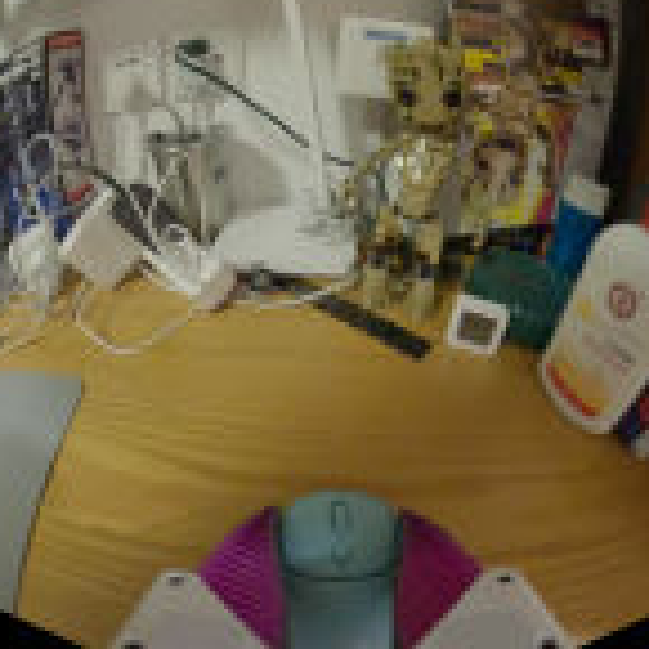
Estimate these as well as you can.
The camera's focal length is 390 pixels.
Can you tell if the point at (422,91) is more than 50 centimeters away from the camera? No.
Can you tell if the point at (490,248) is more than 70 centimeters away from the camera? No.
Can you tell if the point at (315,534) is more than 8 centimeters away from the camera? Yes.
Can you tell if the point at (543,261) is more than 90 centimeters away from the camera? No.
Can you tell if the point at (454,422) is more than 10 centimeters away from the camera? Yes.
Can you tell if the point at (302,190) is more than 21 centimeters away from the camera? Yes.
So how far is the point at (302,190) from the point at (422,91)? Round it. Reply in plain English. 21 centimeters or so.
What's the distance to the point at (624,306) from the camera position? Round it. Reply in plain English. Looks like 18 centimeters.
